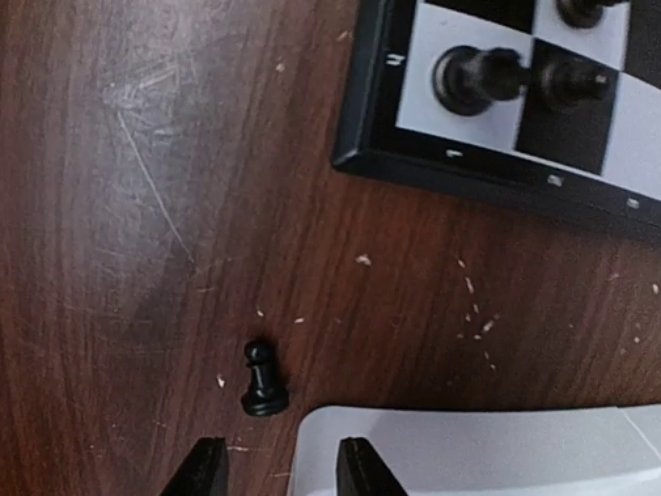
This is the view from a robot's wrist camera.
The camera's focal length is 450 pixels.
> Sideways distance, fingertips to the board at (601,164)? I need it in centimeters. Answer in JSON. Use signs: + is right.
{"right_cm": 9}
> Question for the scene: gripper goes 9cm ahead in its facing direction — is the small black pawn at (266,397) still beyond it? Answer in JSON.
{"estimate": false}
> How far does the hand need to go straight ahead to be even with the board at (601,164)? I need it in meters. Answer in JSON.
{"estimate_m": 0.04}
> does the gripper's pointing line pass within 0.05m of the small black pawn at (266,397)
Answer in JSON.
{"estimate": true}
